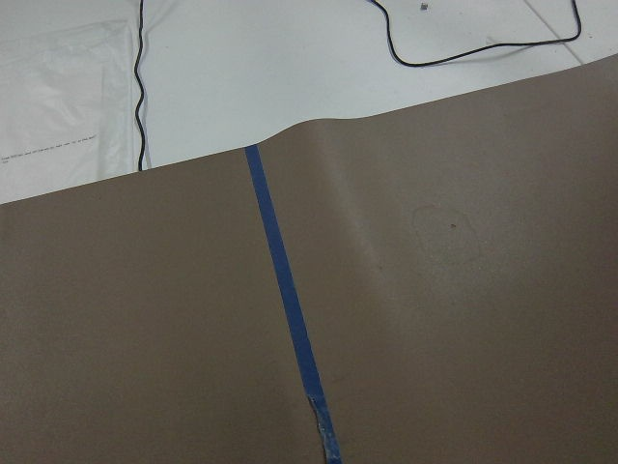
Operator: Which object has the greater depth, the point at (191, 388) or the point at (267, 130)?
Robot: the point at (267, 130)
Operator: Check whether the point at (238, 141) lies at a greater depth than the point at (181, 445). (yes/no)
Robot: yes
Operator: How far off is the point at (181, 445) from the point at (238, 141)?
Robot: 339 millimeters
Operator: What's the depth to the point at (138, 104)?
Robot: 545 millimeters
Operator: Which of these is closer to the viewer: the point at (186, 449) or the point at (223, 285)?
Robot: the point at (186, 449)
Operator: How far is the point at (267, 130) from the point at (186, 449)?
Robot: 355 millimeters
